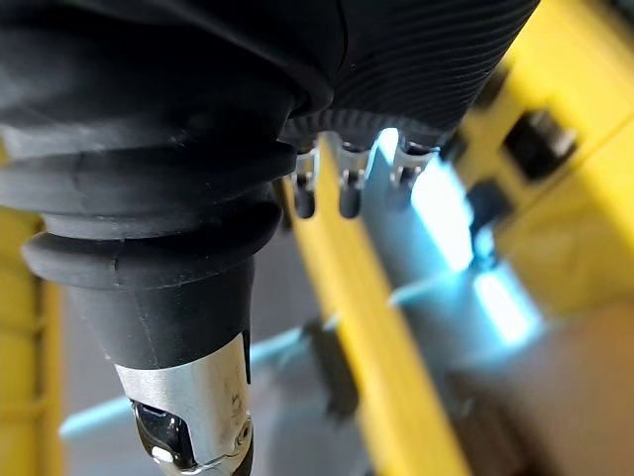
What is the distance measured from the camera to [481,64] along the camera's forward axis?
68 mm

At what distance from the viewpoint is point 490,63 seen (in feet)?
0.226

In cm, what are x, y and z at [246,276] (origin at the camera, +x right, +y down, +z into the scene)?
(-1.5, 0.6, 7.0)

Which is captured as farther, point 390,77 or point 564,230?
point 564,230

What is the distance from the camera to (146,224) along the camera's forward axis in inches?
2.07

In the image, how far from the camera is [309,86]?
0.061m

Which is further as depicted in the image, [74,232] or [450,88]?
[450,88]

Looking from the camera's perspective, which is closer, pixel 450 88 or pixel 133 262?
pixel 133 262

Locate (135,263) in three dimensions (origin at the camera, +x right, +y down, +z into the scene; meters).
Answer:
(-0.031, 0.002, 0.053)

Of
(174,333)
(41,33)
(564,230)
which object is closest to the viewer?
(41,33)

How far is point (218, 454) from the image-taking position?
0.283 ft

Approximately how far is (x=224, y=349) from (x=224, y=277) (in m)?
0.022

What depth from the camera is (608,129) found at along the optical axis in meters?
0.445

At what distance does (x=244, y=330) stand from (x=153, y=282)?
31mm

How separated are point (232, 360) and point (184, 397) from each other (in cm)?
1.4

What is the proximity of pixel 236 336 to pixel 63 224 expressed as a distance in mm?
43

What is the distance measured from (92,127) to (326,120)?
0.201ft

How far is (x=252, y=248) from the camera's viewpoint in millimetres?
63

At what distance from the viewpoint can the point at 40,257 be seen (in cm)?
5.4

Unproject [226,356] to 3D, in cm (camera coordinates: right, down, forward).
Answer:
(-2.1, 2.7, 7.6)

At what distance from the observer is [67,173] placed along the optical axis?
0.046 metres

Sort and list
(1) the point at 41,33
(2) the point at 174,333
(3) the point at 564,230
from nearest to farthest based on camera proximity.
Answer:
(1) the point at 41,33
(2) the point at 174,333
(3) the point at 564,230

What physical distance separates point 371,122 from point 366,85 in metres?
0.015
